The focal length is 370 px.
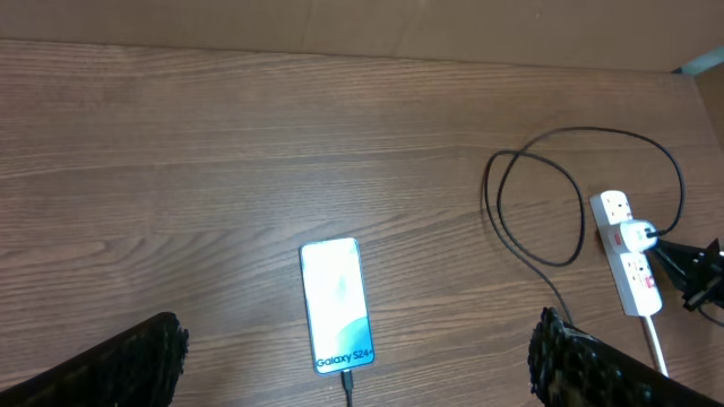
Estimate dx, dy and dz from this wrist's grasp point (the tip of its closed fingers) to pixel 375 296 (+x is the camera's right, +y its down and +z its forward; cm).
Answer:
(1.7, 8.9, 39.5)

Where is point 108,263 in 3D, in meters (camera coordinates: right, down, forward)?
(-0.286, 0.067, 0.409)

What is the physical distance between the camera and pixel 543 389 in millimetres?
93

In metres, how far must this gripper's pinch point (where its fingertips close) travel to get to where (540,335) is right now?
0.048

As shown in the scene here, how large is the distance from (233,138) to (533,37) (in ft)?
1.663

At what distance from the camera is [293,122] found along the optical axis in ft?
1.701

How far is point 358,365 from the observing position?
455 millimetres

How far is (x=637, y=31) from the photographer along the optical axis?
2.088 ft

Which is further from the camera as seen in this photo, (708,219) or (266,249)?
(708,219)

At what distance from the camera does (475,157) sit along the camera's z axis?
59.7 cm

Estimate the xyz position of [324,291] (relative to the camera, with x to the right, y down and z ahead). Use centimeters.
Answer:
(-4.9, 11.0, 46.5)

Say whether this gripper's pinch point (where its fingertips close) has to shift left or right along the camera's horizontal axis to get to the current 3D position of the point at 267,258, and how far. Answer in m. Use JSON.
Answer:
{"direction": "left", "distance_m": 0.119}

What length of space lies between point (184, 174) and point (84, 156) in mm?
112

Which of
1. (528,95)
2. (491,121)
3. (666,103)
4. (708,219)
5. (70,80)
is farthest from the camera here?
(666,103)

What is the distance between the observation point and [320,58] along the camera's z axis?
21.95 inches

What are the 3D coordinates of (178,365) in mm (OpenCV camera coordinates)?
(-48, 42, 95)

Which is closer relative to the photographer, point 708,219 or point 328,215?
point 328,215

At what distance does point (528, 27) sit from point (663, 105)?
1.451ft

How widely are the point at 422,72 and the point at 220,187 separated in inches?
14.60

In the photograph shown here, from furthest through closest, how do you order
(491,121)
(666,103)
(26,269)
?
(666,103), (491,121), (26,269)

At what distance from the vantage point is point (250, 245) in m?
0.459

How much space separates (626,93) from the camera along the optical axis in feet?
2.481

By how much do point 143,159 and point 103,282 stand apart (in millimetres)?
149

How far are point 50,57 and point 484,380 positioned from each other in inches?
27.51

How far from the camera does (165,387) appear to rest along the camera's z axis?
0.293 feet

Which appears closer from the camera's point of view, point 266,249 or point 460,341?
point 266,249

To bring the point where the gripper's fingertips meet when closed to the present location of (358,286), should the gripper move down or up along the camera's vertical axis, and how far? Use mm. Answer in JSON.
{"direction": "down", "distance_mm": 73}
